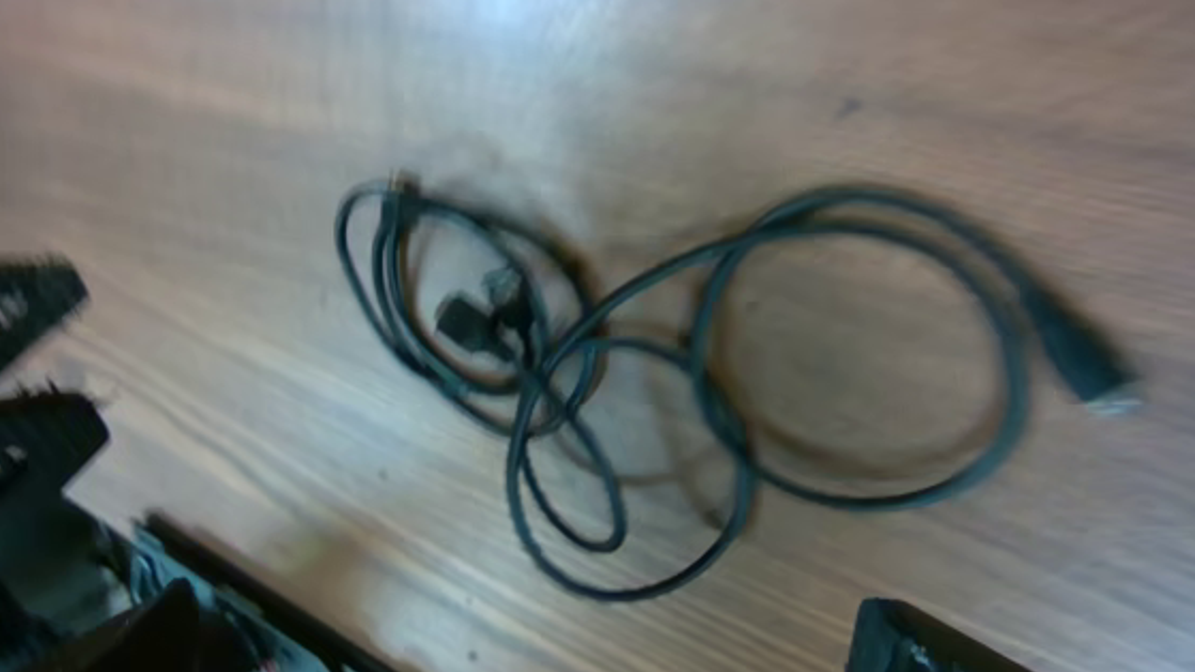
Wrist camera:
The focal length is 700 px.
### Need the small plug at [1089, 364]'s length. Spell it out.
Forty-eight millimetres

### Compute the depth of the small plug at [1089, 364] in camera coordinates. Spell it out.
Two hundred twelve millimetres

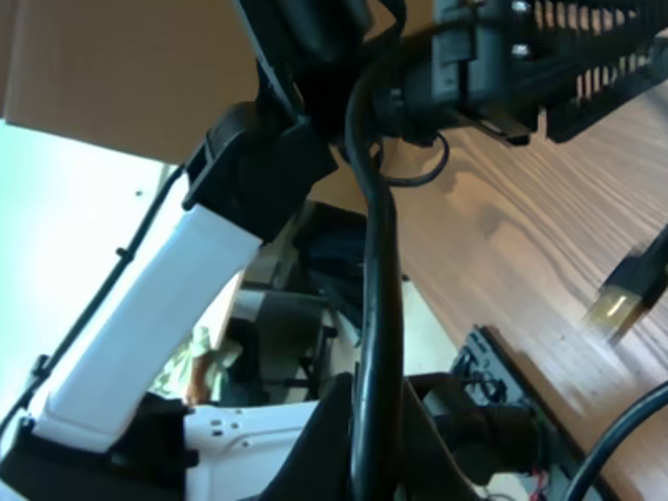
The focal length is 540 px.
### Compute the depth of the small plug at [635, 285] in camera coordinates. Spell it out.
Four hundred ninety-three millimetres

